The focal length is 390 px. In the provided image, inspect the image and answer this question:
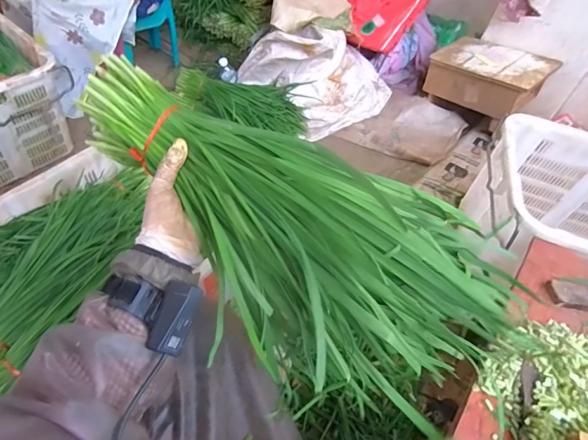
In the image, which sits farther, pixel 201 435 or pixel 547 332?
pixel 547 332

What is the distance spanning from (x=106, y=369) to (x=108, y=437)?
56 millimetres

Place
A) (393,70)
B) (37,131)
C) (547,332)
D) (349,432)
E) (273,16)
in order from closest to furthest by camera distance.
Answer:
(547,332)
(349,432)
(37,131)
(273,16)
(393,70)

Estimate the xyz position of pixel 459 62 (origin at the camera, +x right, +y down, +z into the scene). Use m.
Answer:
(0.645, -0.623, 1.620)

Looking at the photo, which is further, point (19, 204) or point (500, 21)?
point (500, 21)

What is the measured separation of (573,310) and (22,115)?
1497mm

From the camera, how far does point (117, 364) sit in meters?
0.347

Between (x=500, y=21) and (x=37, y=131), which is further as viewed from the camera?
(x=500, y=21)

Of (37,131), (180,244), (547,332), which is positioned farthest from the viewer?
(37,131)

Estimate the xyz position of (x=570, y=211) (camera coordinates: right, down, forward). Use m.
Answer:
(0.880, -0.026, 1.338)

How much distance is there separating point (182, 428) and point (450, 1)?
2.142 metres

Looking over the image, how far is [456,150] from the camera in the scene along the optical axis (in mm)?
1673

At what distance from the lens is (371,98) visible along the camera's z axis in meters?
1.680

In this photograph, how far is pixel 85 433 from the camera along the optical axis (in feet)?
1.014

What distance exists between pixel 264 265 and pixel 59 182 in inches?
28.76

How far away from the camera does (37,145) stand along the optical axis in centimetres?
123.3

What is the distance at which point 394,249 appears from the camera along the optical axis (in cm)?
36.3

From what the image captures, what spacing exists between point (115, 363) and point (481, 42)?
1.879 metres

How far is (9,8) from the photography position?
1.434 m

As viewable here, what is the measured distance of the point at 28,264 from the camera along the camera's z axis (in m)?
0.722

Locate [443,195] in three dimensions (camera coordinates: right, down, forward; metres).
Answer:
(0.534, -0.088, 1.473)

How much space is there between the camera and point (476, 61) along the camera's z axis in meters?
1.611

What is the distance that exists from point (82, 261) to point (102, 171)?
1.019 feet
